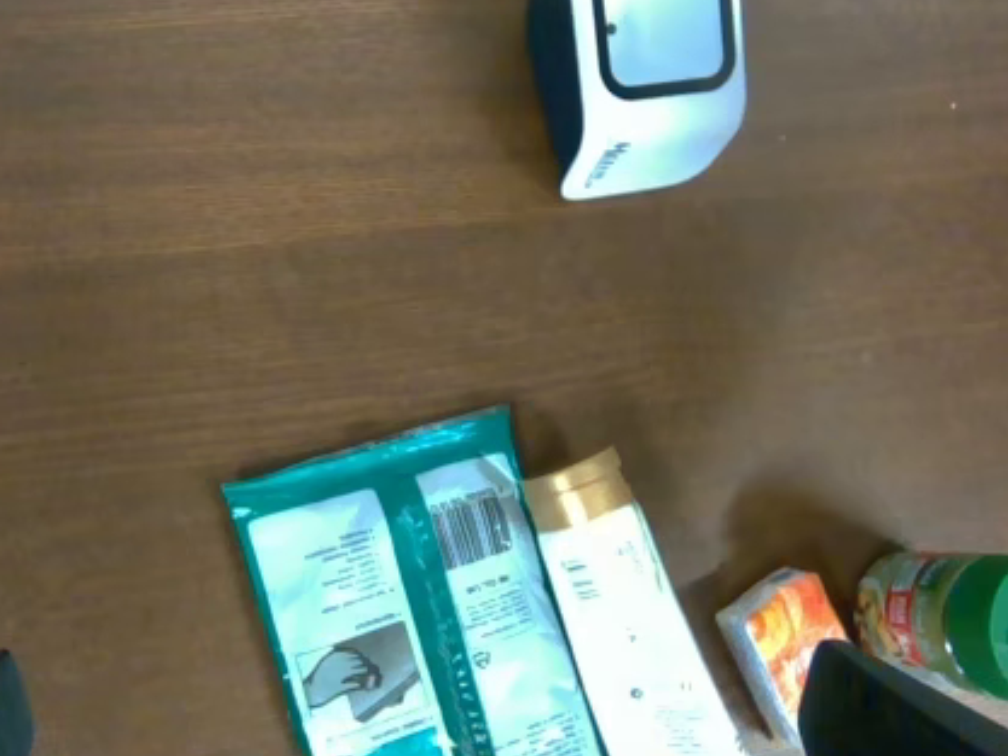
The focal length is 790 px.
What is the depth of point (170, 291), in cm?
37.8
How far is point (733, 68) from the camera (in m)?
0.383
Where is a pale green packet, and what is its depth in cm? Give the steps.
Pixel: (395, 563)
Opposite edges: (287, 702), (557, 626)
Size in pixels = sqrt((557 - 287)^2 + (702 - 626)^2) = 280 px
True size: about 12.9 cm
Distance from the camera = focal length * true size / size in pixels = 790 * 12.9 / 280 = 36.4 cm
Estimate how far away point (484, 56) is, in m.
0.433
